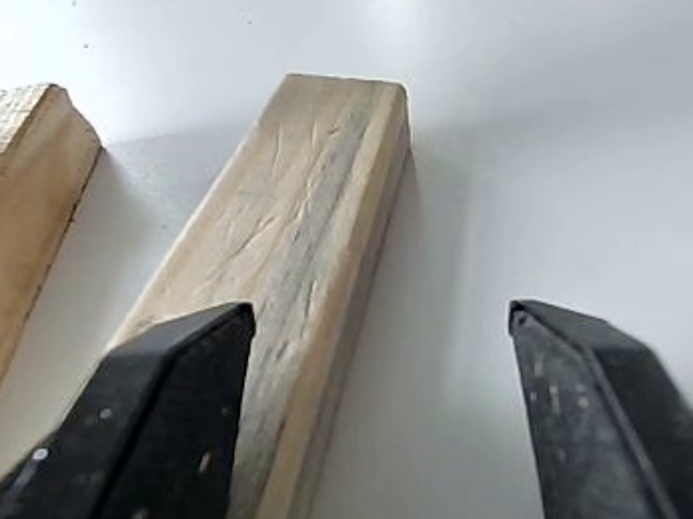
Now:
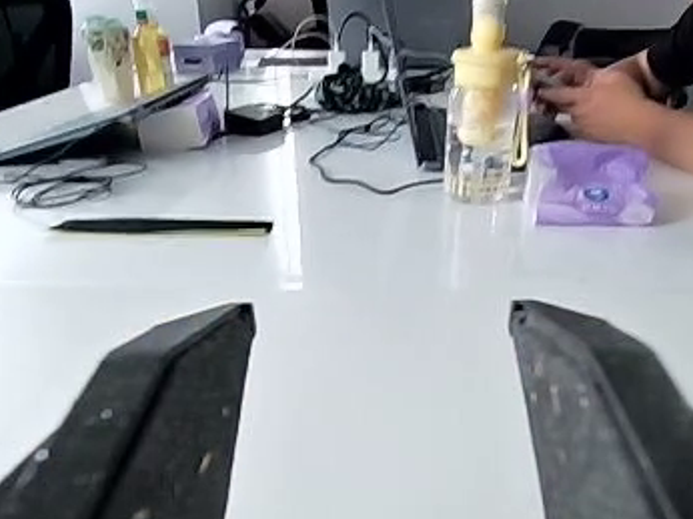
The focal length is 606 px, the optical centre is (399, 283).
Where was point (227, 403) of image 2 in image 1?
on the gripper
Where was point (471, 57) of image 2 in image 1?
out of view
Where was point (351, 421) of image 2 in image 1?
out of view
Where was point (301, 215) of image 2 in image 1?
out of view
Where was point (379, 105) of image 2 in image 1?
out of view
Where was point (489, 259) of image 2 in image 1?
out of view
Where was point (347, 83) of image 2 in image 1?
out of view
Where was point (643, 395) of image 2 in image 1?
on the gripper
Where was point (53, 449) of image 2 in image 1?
on the gripper
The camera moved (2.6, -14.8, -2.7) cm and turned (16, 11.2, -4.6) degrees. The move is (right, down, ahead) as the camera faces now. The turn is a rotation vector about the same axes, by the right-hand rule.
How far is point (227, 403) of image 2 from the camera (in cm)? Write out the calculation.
Same point in image 1: it moves with the camera, so can't triangulate
Depth ≈ 8.8 cm
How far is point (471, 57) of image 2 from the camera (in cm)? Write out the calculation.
Same point in image 1: out of view, so can't triangulate
Depth ≈ 62.9 cm
